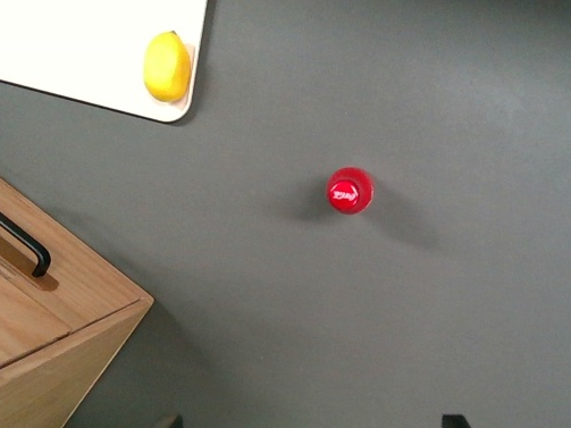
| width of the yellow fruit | 53 mm |
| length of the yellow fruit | 80 mm |
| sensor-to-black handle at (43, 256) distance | 503 mm |
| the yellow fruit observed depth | 527 mm |
